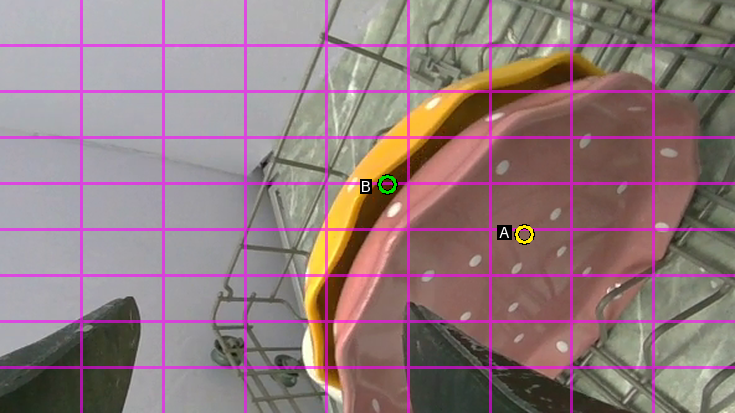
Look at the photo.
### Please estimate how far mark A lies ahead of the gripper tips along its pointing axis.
approx. 74 mm

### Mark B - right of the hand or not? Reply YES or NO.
YES

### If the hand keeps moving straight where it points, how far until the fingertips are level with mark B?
approx. 77 mm

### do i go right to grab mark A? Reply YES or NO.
YES

